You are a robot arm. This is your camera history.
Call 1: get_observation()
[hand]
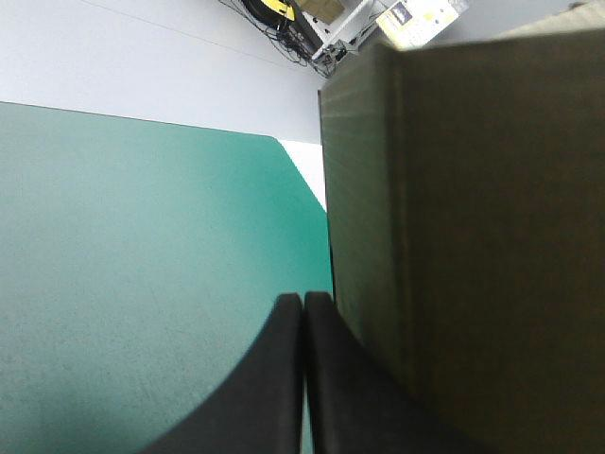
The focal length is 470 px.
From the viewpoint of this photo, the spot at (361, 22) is 5.511 m away.
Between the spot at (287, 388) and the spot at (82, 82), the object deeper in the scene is the spot at (82, 82).
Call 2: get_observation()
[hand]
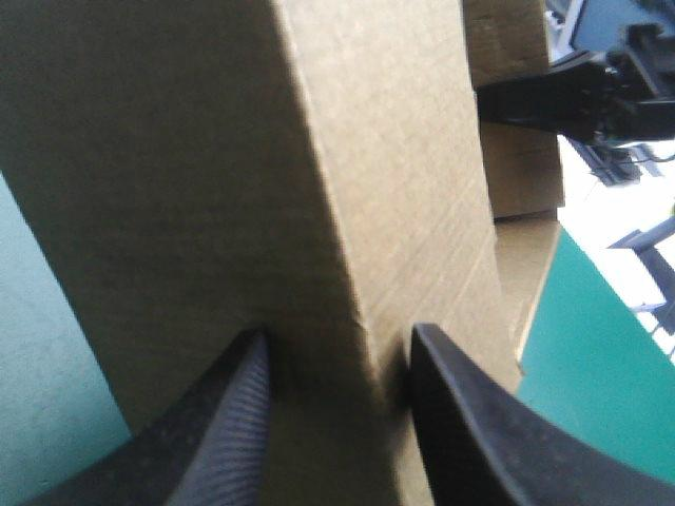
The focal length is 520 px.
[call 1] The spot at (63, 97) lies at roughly 2.377 m from the camera.
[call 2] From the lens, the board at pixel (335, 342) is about 0.109 m away.
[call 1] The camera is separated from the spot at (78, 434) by 0.423 m.
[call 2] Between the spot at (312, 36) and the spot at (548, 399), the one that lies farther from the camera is the spot at (548, 399).
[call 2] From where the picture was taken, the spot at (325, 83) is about 0.099 m away.
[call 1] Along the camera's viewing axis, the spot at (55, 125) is 0.639 m out.
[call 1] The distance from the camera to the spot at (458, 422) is 0.083 m.
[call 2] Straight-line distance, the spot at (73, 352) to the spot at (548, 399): 0.491 m.
